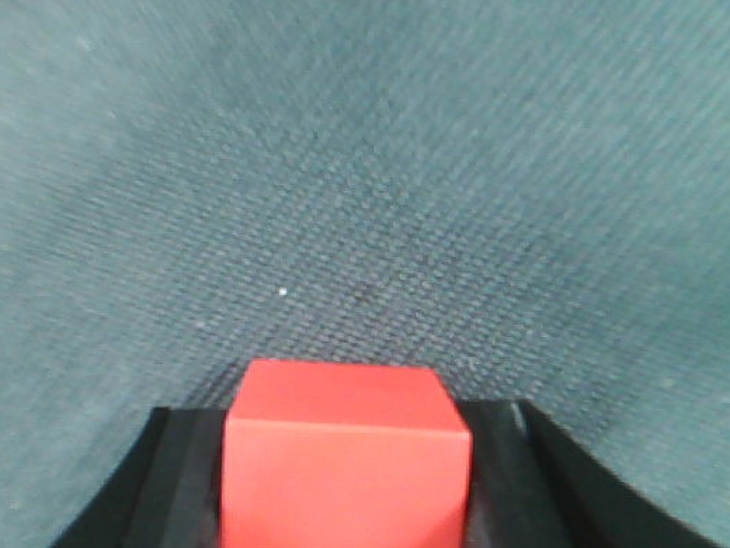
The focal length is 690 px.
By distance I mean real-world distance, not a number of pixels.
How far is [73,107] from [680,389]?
121mm

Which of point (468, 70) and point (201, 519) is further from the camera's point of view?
point (468, 70)

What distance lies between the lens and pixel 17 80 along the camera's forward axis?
0.403 feet

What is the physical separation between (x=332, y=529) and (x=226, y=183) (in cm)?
6.2

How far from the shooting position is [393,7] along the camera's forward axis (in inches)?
4.83

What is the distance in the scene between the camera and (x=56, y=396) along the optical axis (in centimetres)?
12.8

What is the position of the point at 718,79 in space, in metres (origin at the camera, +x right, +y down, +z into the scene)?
(0.062, -0.034, 0.125)

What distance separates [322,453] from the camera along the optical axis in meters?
0.10

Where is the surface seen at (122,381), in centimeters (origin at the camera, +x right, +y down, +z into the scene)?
(-4.5, 2.0, 12.8)

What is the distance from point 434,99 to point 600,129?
1.17 inches

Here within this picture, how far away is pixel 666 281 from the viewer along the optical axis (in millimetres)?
128

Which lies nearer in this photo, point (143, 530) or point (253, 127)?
point (143, 530)

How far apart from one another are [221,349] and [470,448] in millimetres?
51

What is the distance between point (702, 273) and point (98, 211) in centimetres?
10.9

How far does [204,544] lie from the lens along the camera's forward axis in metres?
0.08

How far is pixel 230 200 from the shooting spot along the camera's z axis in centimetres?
12.5

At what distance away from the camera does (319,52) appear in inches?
4.85

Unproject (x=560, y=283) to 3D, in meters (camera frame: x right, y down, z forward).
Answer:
(0.035, 0.002, 0.128)

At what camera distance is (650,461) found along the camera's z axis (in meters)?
0.13

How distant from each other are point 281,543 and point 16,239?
74 mm

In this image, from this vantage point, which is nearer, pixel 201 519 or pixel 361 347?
pixel 201 519
